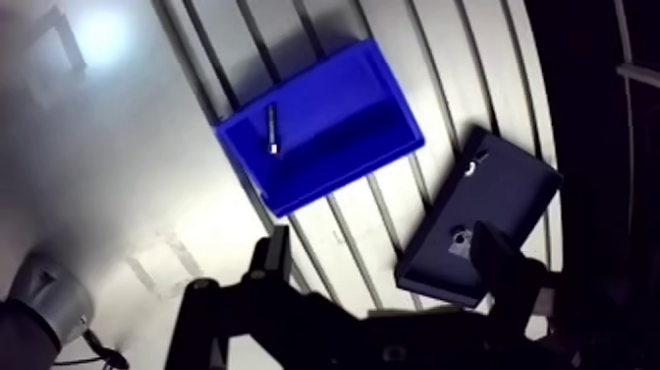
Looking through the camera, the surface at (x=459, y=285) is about 459 mm away.
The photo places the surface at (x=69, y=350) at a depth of 559 mm.
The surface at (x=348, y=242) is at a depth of 451 mm.
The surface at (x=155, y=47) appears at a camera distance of 338 mm.
